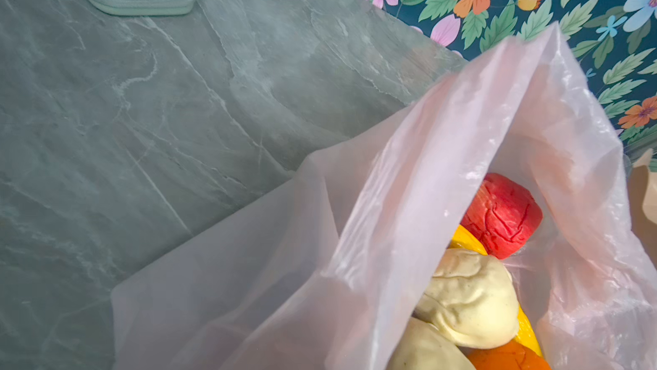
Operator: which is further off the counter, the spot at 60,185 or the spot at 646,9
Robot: spot at 646,9
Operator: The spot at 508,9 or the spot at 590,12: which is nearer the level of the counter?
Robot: spot at 508,9
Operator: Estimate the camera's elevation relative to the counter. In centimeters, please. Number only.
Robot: 18.4
